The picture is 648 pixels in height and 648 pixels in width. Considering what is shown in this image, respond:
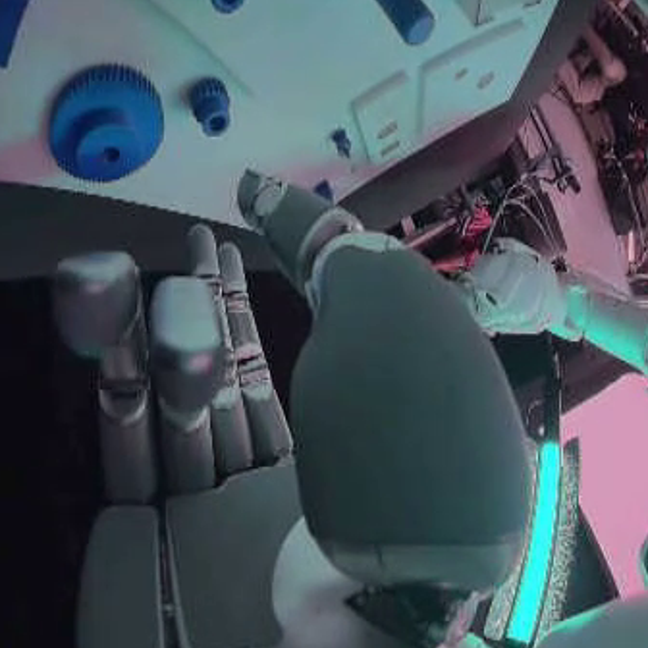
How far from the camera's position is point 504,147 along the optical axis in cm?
46.4

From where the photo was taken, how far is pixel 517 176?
513 millimetres

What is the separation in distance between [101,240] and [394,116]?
279 mm

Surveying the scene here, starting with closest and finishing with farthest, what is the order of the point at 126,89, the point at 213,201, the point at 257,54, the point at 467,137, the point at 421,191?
the point at 126,89, the point at 257,54, the point at 213,201, the point at 467,137, the point at 421,191

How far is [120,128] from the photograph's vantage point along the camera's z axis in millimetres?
82

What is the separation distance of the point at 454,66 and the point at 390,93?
65 mm

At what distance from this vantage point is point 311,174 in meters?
0.259

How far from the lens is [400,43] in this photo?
135 mm

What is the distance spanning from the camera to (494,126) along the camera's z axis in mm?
332

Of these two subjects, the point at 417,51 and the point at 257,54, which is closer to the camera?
the point at 257,54

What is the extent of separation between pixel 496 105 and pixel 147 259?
463 millimetres

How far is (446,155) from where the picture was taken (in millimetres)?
370

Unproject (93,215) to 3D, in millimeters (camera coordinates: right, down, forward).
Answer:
(-172, -65, 140)

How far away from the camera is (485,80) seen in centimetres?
19.2

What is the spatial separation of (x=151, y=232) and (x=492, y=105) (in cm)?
42.3

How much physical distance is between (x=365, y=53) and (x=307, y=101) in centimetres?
4.9

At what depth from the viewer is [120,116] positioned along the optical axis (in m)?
0.081

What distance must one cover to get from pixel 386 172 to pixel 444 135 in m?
0.093

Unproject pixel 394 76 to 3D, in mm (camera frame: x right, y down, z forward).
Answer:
(59, -154, 165)

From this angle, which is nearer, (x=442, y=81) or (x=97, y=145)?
(x=97, y=145)

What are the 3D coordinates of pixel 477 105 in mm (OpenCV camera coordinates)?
(190, -207, 241)

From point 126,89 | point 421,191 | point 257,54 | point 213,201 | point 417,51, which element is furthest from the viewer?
point 421,191

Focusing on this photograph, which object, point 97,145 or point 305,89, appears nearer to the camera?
point 97,145
